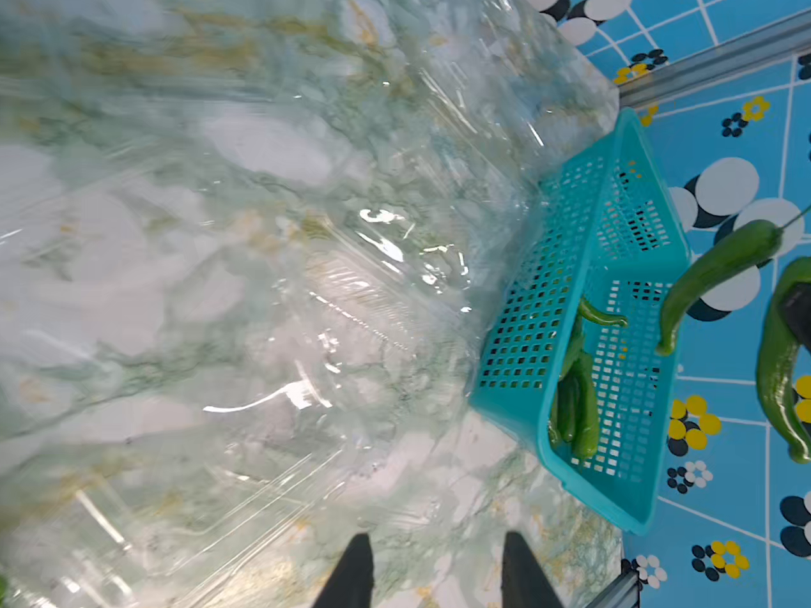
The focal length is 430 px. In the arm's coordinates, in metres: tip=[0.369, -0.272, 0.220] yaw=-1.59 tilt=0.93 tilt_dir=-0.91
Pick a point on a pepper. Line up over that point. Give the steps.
Pepper: at (589, 412)
Where the gripper would land: (161, 429)
Gap right in the image ≈ 0.359 m
Gap up in the image ≈ -0.023 m (measured in the arm's xy plane; from this camera angle, the point appears above the landing spot)
Image right, in the arm's axes = (cos(yaw), sin(yaw)) = (cos(-1.59), sin(-1.59)) = (-0.019, -1.000)
Image up, in the arm's axes = (-sin(yaw), cos(yaw)) = (1.000, -0.019)
Move = gap right * image right + gap up * image up = 0.359 * (-0.019, -1.000) + (-0.023) * (1.000, -0.019) = (-0.030, -0.359) m
New position = tip + move = (0.369, -0.272) + (-0.030, -0.359) = (0.339, -0.631) m
Distance to move = sqrt((-0.030)^2 + (-0.359)^2) = 0.360 m
Already lined up (within 0.02 m)? 0.360 >= 0.02, so no
